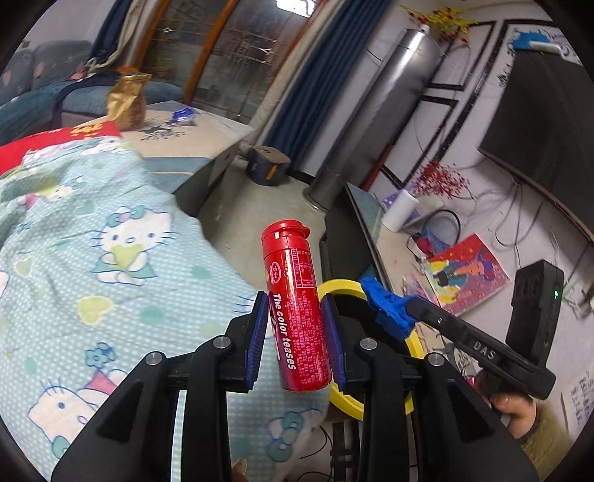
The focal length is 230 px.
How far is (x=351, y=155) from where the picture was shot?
1.614m

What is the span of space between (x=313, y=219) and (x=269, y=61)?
1.623 m

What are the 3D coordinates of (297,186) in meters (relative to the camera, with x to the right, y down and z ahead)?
(0.022, -0.527, 2.051)

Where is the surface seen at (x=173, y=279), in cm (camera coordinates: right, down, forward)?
(-11.9, 3.5, 19.9)

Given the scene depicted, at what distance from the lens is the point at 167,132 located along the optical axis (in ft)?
2.634

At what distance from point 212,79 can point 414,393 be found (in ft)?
8.390

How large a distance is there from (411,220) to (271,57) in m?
1.957

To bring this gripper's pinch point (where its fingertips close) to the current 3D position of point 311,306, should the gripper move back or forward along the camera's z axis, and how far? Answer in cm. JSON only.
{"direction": "back", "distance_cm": 2.4}

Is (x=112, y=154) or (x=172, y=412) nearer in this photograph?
(x=172, y=412)

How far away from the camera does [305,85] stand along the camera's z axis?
60.83 inches

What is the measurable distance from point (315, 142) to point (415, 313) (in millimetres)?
2035

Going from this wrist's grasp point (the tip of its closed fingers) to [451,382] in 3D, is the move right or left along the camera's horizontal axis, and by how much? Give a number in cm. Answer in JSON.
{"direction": "right", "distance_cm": 5.1}

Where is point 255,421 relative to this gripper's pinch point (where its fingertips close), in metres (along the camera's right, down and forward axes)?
(-0.031, 0.103, 0.004)

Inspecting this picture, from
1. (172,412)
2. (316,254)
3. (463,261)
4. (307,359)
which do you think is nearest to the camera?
(172,412)

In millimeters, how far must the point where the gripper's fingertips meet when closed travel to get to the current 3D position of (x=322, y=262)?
1183

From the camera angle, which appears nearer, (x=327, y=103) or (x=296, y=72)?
(x=296, y=72)

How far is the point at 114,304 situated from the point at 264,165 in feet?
5.380

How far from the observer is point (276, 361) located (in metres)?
0.187

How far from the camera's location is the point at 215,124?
1.131 metres

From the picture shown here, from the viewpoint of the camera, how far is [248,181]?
5.584ft

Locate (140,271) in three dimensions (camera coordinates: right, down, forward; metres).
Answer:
(-0.154, 0.028, 0.187)

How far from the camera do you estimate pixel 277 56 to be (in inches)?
64.76

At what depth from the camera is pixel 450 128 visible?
104.4cm

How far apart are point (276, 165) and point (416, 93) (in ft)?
4.326

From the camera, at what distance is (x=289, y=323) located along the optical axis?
0.336ft

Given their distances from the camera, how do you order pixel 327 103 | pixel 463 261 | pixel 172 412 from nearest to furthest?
pixel 172 412 < pixel 463 261 < pixel 327 103

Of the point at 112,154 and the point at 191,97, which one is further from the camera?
the point at 191,97
